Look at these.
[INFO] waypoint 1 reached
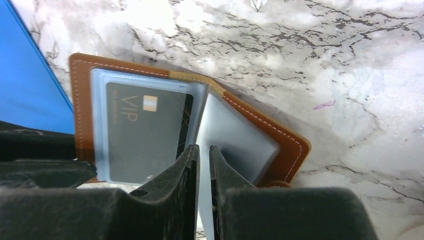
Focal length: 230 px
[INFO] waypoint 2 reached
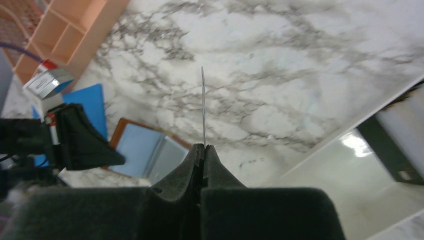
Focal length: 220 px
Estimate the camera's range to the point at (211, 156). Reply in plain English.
Looks like 11.7 cm.
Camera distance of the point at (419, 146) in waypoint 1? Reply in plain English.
The depth is 10.5 cm.
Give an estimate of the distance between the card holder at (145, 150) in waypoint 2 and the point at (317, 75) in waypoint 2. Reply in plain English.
Somewhere around 30.4 cm.
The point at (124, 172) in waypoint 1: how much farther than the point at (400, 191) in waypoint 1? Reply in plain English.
The gap is 5.5 cm.
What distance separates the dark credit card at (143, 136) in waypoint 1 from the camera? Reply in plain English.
15.6 cm.
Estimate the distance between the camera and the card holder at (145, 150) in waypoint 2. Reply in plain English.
The camera is 38.3 cm from the card holder at (145, 150) in waypoint 2.
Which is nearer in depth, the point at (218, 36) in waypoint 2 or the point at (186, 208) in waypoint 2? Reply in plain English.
The point at (186, 208) in waypoint 2 is nearer the lens.
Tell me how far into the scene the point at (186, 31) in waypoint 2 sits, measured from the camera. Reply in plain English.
Its depth is about 39.9 cm.
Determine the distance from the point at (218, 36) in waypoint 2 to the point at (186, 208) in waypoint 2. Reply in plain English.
The distance is about 36.4 cm.
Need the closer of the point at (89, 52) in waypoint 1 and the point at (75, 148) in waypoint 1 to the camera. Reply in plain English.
It looks like the point at (75, 148) in waypoint 1 is nearer.
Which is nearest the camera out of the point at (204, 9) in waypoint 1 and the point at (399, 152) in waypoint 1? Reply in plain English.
The point at (399, 152) in waypoint 1, by the look of it.
